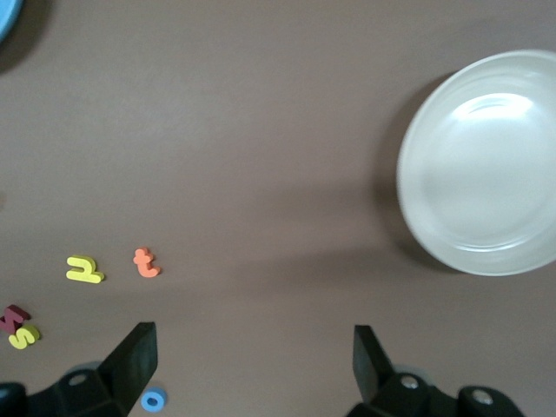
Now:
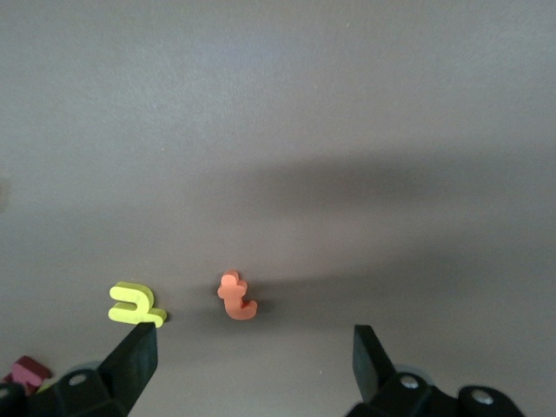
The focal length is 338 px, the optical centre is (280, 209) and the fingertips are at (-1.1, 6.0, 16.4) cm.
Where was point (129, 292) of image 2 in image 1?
[79, 260]
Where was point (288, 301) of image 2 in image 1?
[179, 265]
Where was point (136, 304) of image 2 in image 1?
[84, 268]
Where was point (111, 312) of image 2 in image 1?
[68, 273]
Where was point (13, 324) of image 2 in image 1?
[5, 283]
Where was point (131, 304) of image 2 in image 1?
[81, 268]
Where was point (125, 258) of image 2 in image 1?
[77, 240]
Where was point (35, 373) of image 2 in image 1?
[19, 315]
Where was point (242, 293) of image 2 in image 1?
[148, 260]
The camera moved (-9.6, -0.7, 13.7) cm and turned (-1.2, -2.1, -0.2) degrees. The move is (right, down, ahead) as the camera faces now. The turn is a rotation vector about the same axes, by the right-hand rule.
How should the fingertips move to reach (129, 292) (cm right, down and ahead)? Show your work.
In image 1: (79, 260)
Lens distortion: small
With the camera's turn undone = (79, 260) rotated by (1.2, 2.1, 0.2) degrees = (96, 251)
Shift in y = 251 - 292 = -41 px
Pixels from centre = 251 - 209 = 42 px
Depth = (focal length · move down - pixels from centre · move ahead) / shift = (338 · (-0.7) - 42 · 13.7) / (-41) = (-236.6 - 575.4) / (-41) = -812 / (-41) = 19.8 cm
Right of the camera = (x - centre x) · depth / focal length = (129 - 280) · 19.8 / 338 = -8.8 cm
Down from the camera = (y - centre y) · depth / focal length = (292 - 209) · 19.8 / 338 = 4.9 cm
From the fingertips = (right, down, depth) - fingertips = (-8.8, 4.9, 19.8) - (-1.1, 6.0, 16.4) = (-7.7, -1.1, 3.4) cm
If I closed now, would that point be between the fingertips? no
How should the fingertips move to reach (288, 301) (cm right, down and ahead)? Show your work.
In image 1: (179, 265)
Lens distortion: small
With the camera's turn undone = (179, 265) rotated by (1.2, 2.1, 0.2) degrees = (192, 257)
Shift in x = 192 - 288 = -96 px
Pixels from centre = 192 - 280 = -88 px
Depth = (focal length · move right - pixels from centre · move ahead) / shift = (338 · (-9.6) - (-88) · 13.7) / (-96) = (-3244.8 - (-1205.6)) / (-96) = -2039.2 / (-96) = 21.2 cm
Right of the camera = (x - centre x) · depth / focal length = (288 - 280) · 21.2 / 338 = 0.5 cm
Down from the camera = (y - centre y) · depth / focal length = (301 - 209) · 21.2 / 338 = 5.8 cm
From the fingertips = (right, down, depth) - fingertips = (0.5, 5.8, 21.2) - (-1.1, 6.0, 16.4) = (1.6, -0.2, 4.8) cm
If I closed now, would that point be between the fingertips? no
